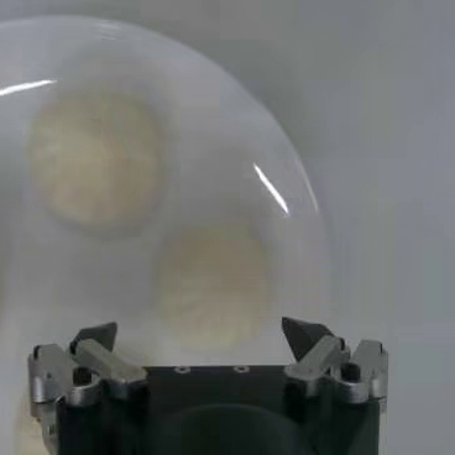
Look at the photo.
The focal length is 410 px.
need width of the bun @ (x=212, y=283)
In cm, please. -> About 8.1 cm.
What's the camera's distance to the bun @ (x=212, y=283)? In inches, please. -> I'd estimate 11.1 in.
